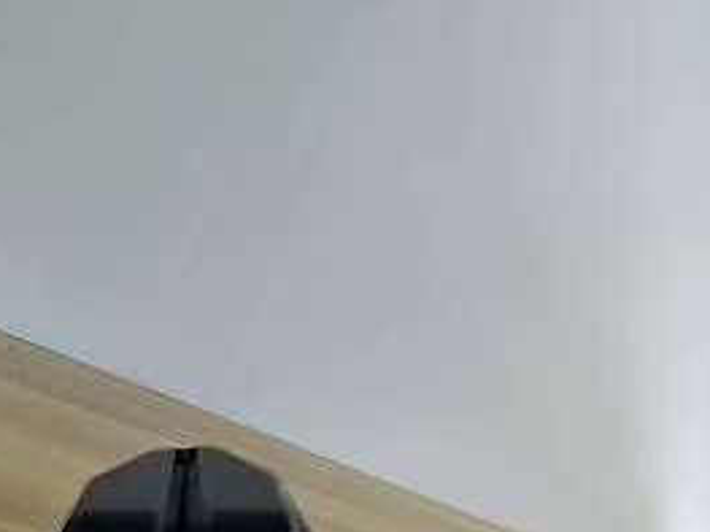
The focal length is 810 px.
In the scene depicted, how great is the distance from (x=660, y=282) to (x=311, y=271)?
339 millimetres

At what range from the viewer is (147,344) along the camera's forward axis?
0.666 metres

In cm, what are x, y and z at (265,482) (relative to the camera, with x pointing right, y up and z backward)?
(-0.9, -2.2, -8.1)

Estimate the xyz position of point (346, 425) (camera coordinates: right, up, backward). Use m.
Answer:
(-0.006, -0.145, -0.748)

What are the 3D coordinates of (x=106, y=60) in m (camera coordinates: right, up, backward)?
(-0.186, 0.155, -0.615)

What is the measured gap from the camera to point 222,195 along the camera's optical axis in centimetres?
67.0

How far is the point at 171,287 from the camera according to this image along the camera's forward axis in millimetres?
666

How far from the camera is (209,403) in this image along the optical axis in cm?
69.5

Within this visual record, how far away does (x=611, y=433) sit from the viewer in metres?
0.854

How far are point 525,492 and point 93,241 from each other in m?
0.485

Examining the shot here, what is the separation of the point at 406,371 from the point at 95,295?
290mm

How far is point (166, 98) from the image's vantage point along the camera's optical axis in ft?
2.096

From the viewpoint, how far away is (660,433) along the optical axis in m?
0.875

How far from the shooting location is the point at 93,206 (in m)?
0.632

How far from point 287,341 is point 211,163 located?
166 mm

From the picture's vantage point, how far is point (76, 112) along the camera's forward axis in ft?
2.019
